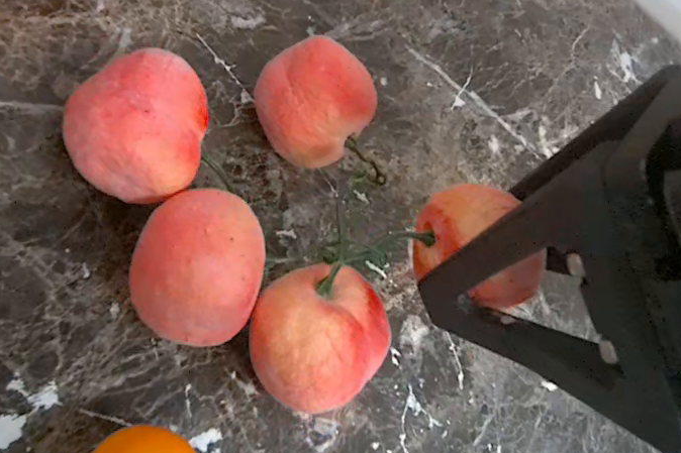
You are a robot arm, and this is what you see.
**Determine whether the pink fruit at column 203, row 251 is narrower than 2 cm. Reply YES or NO.**
NO

